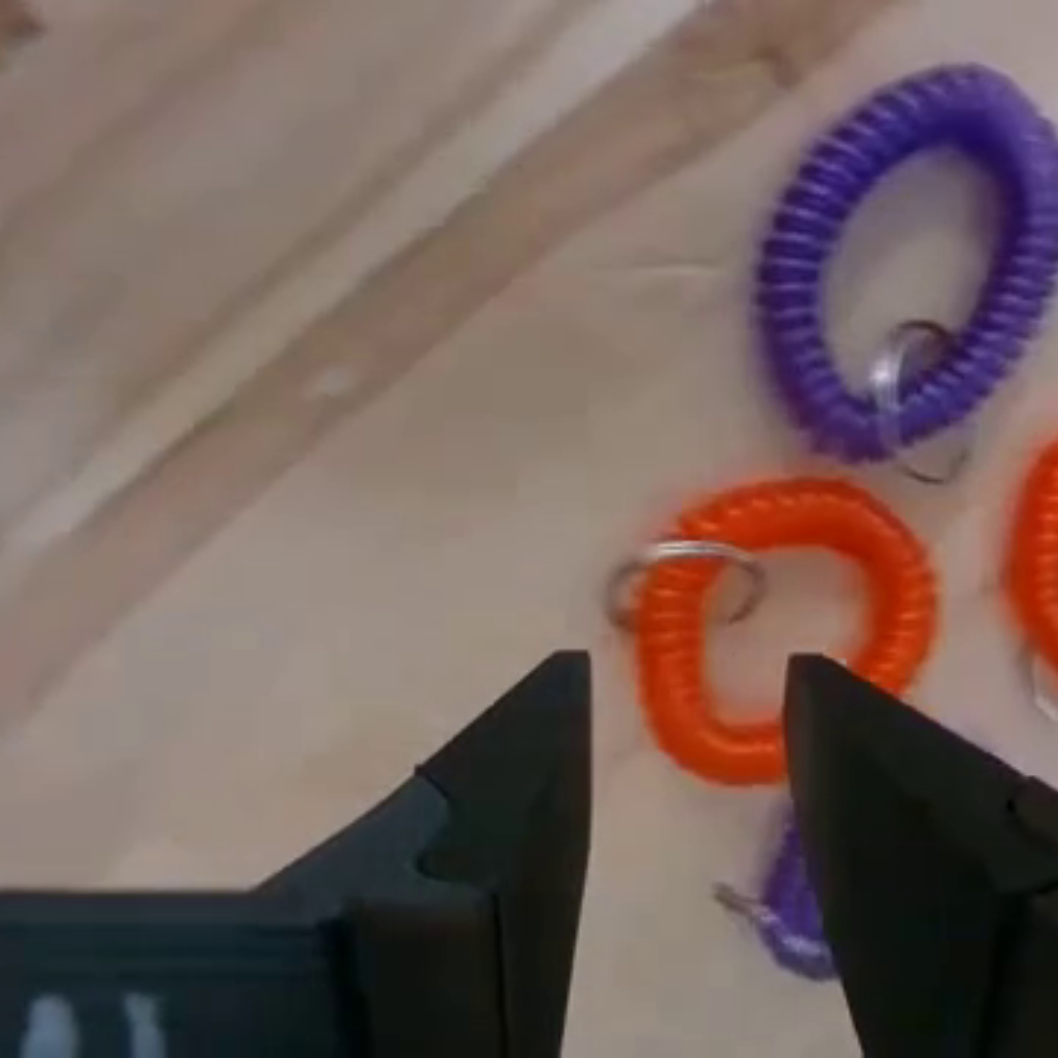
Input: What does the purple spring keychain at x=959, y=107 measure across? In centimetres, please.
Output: about 5.5 cm
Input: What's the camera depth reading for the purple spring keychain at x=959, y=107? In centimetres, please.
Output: about 13.7 cm
